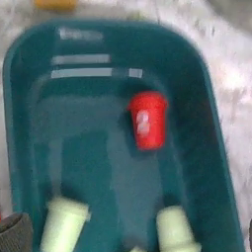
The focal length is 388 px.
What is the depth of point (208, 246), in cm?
33.4
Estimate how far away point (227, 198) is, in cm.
30.3
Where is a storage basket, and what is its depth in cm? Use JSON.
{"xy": [219, 148], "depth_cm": 31.0}
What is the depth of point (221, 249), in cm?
31.4
